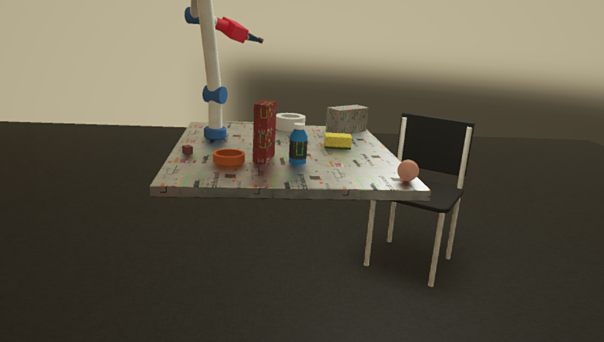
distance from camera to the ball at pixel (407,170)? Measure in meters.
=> 1.19
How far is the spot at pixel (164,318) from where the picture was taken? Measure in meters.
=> 2.11
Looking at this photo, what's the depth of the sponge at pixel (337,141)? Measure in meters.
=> 1.50
